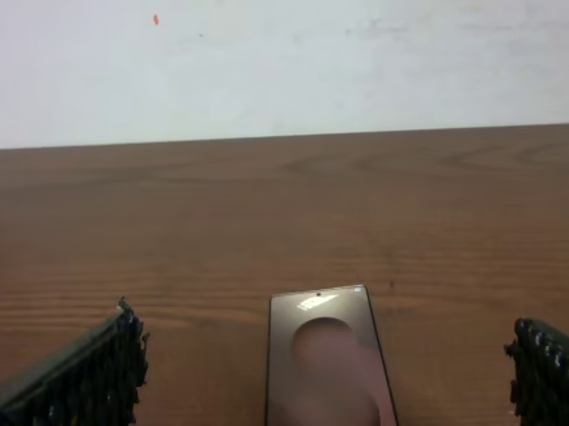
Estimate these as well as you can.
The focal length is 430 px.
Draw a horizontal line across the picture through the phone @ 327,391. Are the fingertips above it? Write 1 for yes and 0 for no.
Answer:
1
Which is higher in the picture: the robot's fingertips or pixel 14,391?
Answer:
the robot's fingertips
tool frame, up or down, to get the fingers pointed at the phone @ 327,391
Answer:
down
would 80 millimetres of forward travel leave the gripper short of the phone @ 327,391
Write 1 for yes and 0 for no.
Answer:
1
